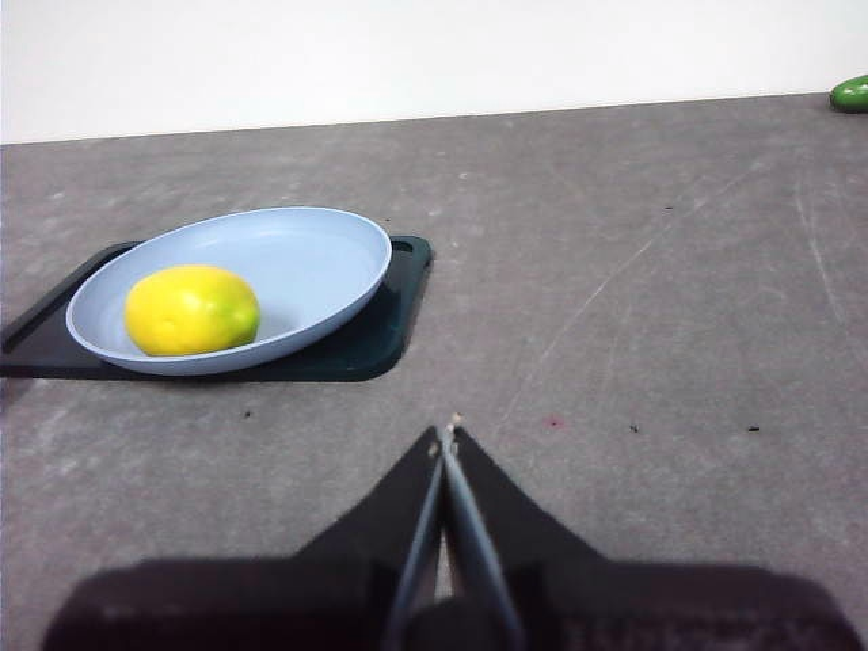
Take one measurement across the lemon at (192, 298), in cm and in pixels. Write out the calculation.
Actual size ≈ 4.9 cm
Edge pixels: (192, 265), (192, 353)
Size in the image = 353 - 265 = 88 px
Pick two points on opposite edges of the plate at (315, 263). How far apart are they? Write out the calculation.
Actual size ≈ 18.9 cm
Edge pixels: (71, 332), (391, 252)
Size in the image = √((391 - 71)² + (332 - 252)²) = 330 px
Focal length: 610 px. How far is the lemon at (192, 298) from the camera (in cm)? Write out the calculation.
Depth = focal length · actual size / size in the image = 610 · 4.9 / 88 = 34.0 cm
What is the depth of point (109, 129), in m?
0.803
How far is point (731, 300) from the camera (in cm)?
36.5
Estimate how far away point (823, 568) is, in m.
0.221
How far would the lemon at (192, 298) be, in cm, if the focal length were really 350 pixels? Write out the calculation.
Depth = focal length · actual size / size in the image = 350 · 4.9 / 88 = 19.5 cm
